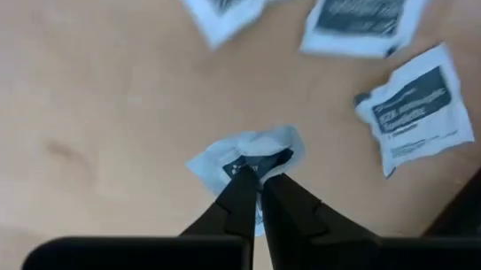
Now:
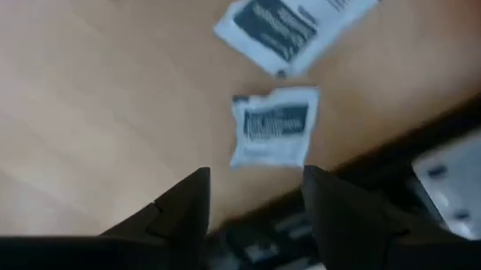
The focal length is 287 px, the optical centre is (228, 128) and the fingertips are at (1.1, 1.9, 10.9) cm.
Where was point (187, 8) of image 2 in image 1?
[269, 46]
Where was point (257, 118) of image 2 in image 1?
[389, 110]
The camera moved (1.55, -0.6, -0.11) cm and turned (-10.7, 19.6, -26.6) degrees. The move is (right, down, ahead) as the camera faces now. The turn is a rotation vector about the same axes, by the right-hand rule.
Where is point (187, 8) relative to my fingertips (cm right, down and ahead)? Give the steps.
Same point in image 1: (269, 46)
Lens distortion: small
Without the rotation = (269, 46) rotated by (10.7, -19.6, 26.6) degrees = (220, -7)
Shift in x = 220 - 187 = 33 px
Pixels from centre = 220 - 228 = -8 px
Depth = (focal length * move right - pixels from centre * move ahead) / shift = (287 * 1.55 - (-8) * (-0.11)) / 33 = (444.85 - 0.88) / 33 = 443.97 / 33 = 13.5 cm
Right of the camera = (x - centre x) * depth / focal length = (187 - 228) * 13.5 / 287 = -1.9 cm
Down from the camera = (y - centre y) * depth / focal length = (8 - 128) * 13.5 / 287 = -5.6 cm
Offset = (right, down, depth) - fingertips = (-1.9, -5.6, 13.5) - (1.1, 1.9, 10.9) = (-3.0, -7.5, 2.6) cm
Would the fingertips close on that exact spot? no
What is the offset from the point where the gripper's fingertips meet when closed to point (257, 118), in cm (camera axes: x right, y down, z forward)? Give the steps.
Same point in image 1: (389, 110)
Lens distortion: small
Without the rotation = (389, 110) rotated by (10.7, -19.6, 26.6) degrees = (284, 108)
Shift in x = 284 - 257 = 27 px
Pixels from centre = 284 - 228 = 56 px
Depth = (focal length * move right - pixels from centre * move ahead) / shift = (287 * 1.55 - 56 * (-0.11)) / 27 = (444.85 - (-6.16)) / 27 = 451.01 / 27 = 16.7 cm
Right of the camera = (x - centre x) * depth / focal length = (257 - 228) * 16.7 / 287 = 1.7 cm
Down from the camera = (y - centre y) * depth / focal length = (118 - 128) * 16.7 / 287 = -0.6 cm
Offset = (right, down, depth) - fingertips = (1.7, -0.6, 16.7) - (1.1, 1.9, 10.9) = (0.6, -2.5, 5.8) cm
Would the fingertips close on that exact spot? no
